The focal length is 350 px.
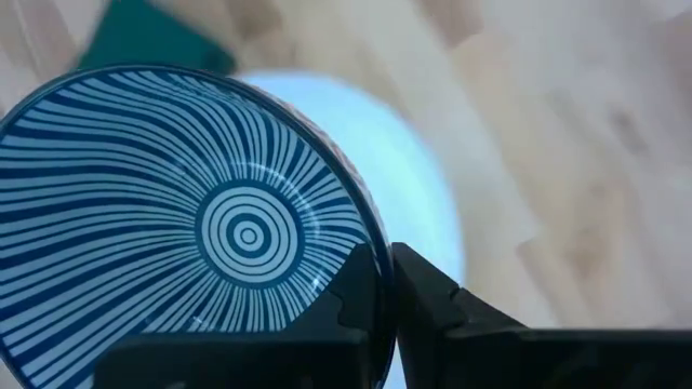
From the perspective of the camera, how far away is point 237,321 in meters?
0.14

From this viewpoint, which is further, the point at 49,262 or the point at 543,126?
the point at 543,126

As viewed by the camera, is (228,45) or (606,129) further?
(228,45)

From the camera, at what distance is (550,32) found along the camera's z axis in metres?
0.25

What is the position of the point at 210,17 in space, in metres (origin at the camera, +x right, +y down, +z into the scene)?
(-0.111, -0.147, 0.285)

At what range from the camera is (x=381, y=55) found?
26.4 centimetres

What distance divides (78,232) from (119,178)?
21 mm

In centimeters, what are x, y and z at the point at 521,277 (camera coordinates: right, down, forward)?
(12.5, 5.7, 24.7)

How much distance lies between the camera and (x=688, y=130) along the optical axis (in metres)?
0.23

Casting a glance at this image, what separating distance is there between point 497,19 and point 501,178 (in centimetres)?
11.6

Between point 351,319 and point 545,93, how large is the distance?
251 mm

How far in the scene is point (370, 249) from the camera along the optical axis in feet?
0.32

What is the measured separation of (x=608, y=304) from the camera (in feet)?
0.78

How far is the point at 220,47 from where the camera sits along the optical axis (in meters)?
0.27

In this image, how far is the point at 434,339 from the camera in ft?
0.22

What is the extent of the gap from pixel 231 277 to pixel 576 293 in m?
0.23
